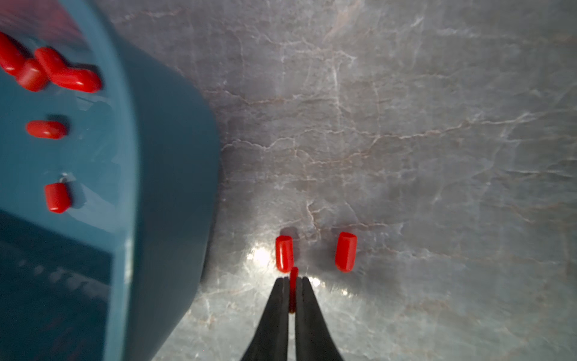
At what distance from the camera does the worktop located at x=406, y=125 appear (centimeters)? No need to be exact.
It's about 10 centimeters away.
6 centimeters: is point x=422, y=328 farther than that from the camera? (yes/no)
Yes
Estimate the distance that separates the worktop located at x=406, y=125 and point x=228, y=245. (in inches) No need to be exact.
~4 inches
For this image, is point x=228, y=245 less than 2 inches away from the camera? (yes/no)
No
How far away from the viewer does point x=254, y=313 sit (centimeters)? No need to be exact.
Around 12 centimeters.
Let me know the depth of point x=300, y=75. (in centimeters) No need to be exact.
11 centimeters.
